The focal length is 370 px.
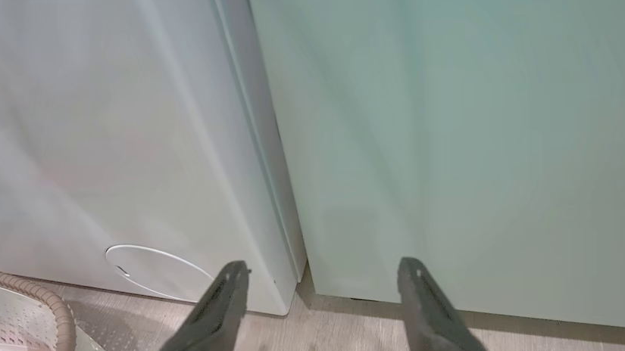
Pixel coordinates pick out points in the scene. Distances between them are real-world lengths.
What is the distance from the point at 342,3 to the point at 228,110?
0.08 metres

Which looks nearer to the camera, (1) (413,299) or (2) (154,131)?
(1) (413,299)

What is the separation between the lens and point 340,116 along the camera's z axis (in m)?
0.17

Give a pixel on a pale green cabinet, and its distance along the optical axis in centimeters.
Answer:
(517,126), 15.5 centimeters

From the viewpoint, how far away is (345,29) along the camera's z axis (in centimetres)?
13.9

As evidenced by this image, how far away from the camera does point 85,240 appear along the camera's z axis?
31.3 centimetres

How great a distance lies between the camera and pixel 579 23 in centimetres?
12.2

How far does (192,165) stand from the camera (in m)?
0.21

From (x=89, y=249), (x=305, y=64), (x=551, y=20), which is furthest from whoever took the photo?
(x=89, y=249)

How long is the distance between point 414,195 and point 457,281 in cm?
10.1

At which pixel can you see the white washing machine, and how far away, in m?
(62, 126), 0.204 m

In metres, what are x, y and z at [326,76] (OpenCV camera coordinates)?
(0.006, -0.040, 0.154)

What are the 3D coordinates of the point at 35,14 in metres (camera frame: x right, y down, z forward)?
(-0.111, -0.064, 0.152)

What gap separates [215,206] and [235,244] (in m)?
0.05

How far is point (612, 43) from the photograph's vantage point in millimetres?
124

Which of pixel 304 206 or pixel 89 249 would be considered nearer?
pixel 304 206

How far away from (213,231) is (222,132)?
0.303ft

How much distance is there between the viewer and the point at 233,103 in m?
0.19

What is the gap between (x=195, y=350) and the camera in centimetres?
7.1
